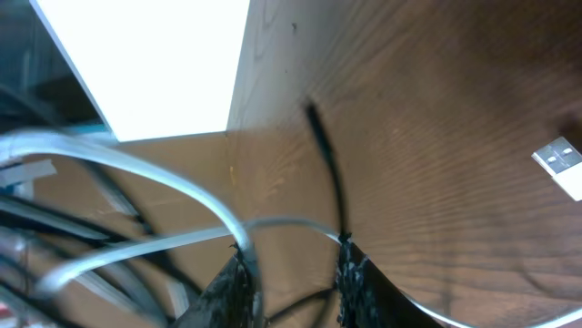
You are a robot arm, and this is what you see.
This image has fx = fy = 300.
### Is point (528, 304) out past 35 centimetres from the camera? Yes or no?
No.

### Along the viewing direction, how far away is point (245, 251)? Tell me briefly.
Close to 10 centimetres.

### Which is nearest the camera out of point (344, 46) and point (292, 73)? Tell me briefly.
Should be point (344, 46).

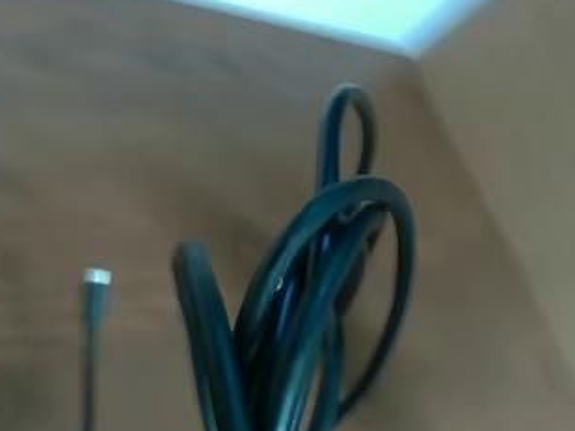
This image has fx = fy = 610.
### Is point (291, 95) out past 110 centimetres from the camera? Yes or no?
No.

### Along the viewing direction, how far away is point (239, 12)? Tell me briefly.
Close to 74 centimetres.

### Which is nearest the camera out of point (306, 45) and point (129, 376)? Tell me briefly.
Should be point (129, 376).

